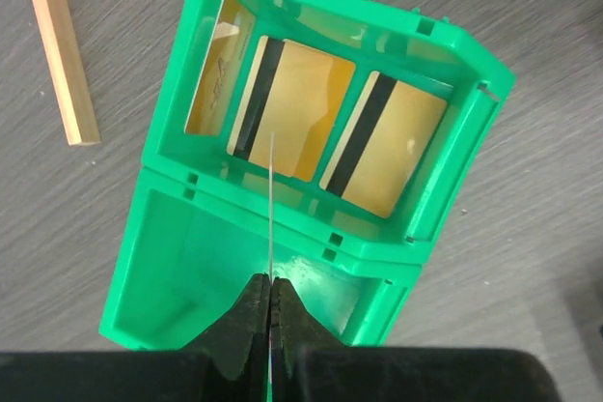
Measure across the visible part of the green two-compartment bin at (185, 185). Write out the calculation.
Physical span: about 18.5 cm
Opposite edges: (143, 147), (445, 221)
Apparent span = sqrt((445 - 143)^2 + (221 - 147)^2) = 311 px
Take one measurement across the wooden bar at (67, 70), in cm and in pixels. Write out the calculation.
Physical span: about 2.6 cm
Opposite edges: (50, 75), (83, 67)
Apparent span = sqrt((83 - 50)^2 + (75 - 67)^2) = 34 px
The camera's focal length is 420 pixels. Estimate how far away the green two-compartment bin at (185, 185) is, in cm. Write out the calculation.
Depth = focal length * physical span / apparent span = 420 * 18.5 / 311 = 25.0 cm
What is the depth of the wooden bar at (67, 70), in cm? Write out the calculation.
Depth = focal length * physical span / apparent span = 420 * 2.6 / 34 = 32.1 cm
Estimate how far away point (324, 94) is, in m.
0.284
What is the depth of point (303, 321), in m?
0.099
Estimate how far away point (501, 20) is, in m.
0.253
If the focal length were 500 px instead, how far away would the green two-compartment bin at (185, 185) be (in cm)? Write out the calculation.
Depth = focal length * physical span / apparent span = 500 * 18.5 / 311 = 29.7 cm
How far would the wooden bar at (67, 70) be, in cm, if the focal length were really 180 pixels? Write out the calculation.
Depth = focal length * physical span / apparent span = 180 * 2.6 / 34 = 13.8 cm
